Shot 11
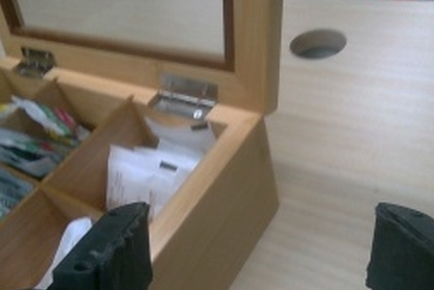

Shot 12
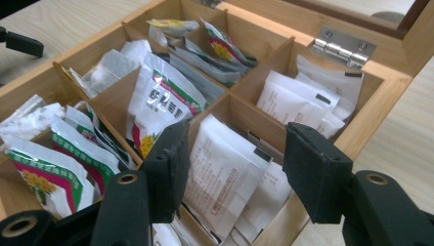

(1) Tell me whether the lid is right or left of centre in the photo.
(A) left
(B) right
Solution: B
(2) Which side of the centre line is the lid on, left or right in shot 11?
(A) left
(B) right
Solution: A
